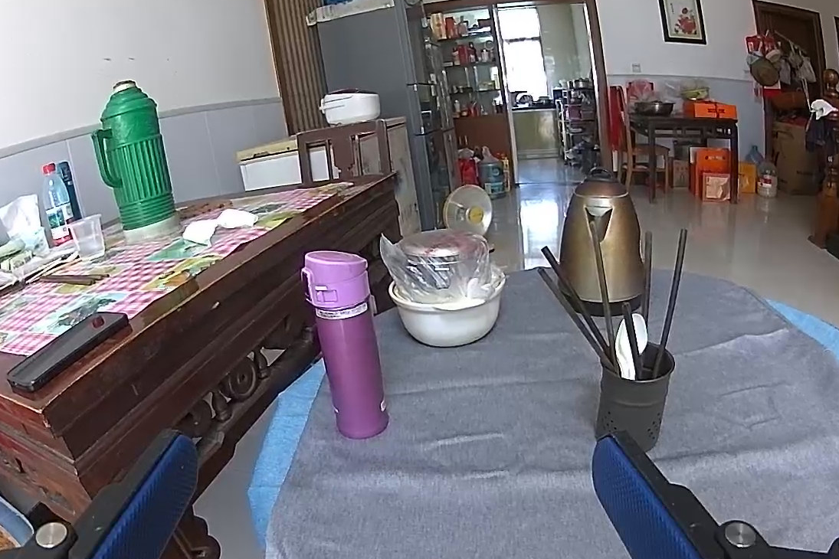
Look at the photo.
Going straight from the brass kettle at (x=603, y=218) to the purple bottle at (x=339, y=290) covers 45 centimeters.
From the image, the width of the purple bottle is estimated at 6 centimeters.
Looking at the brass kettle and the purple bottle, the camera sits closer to the purple bottle.
